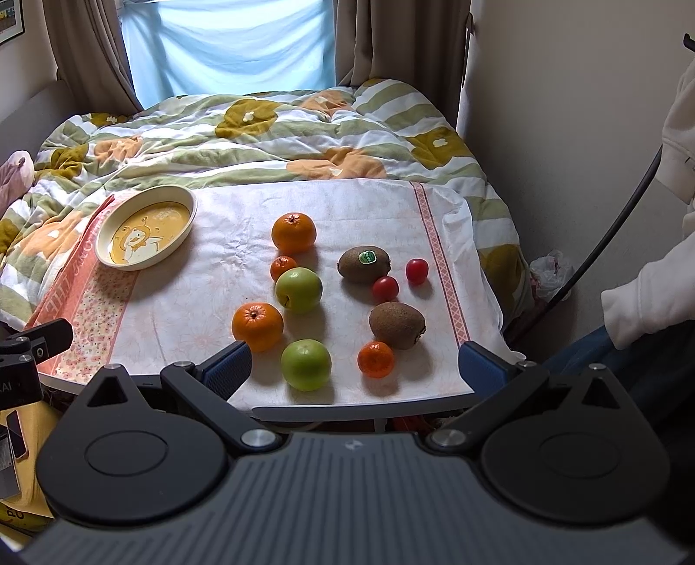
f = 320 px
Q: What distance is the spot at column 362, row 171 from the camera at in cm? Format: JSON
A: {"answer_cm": 87.5}
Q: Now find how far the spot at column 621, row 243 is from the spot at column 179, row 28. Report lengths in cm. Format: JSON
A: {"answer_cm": 200.1}
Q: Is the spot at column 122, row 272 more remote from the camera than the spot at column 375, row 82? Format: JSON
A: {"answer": false}
